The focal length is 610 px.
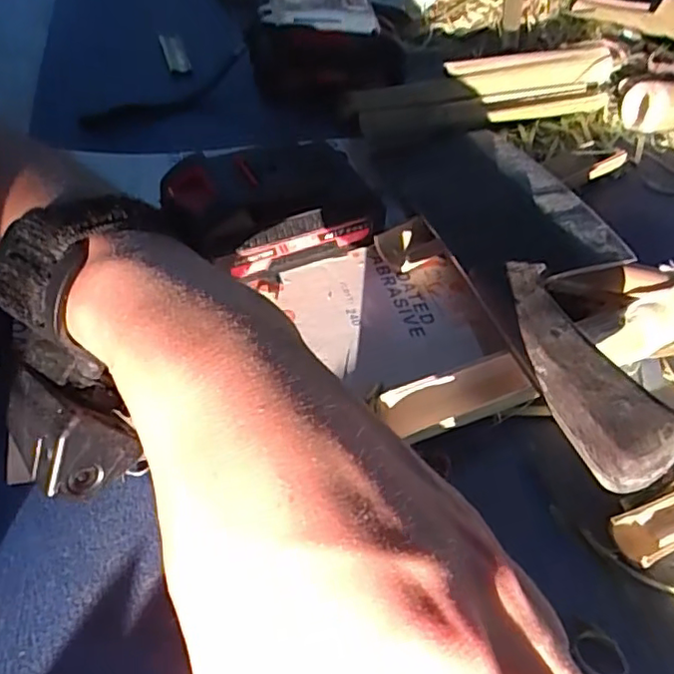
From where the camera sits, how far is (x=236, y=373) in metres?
0.15

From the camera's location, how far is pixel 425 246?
13.72 inches

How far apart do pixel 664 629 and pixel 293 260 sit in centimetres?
23.6

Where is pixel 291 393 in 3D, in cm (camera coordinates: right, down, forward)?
(-1.2, 1.4, 15.6)

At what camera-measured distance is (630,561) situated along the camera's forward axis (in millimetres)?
241

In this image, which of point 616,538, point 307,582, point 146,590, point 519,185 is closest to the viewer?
point 307,582

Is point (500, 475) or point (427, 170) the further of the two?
point (427, 170)

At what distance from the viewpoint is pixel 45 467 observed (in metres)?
0.20

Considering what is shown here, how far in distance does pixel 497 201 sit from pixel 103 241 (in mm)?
257

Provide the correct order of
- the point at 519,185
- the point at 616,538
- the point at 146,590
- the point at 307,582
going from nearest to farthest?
the point at 307,582
the point at 146,590
the point at 616,538
the point at 519,185

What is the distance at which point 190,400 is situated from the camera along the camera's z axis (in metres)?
0.15

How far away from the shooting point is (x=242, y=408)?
0.15m

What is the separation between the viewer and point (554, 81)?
503 millimetres

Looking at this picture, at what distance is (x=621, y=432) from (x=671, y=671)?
0.09 metres

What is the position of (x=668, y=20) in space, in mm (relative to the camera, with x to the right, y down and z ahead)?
(313, -299, 574)

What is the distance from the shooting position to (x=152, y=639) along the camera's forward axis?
210mm

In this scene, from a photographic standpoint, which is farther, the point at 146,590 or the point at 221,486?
the point at 146,590

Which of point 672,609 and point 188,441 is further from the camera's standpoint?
point 672,609

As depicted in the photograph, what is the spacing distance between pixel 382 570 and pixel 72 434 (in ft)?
0.37

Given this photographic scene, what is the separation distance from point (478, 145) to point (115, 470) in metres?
0.33

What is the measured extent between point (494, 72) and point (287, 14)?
0.567ft

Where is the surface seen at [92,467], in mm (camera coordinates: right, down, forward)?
(-81, 43, 202)

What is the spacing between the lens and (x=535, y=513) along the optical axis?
0.26 m
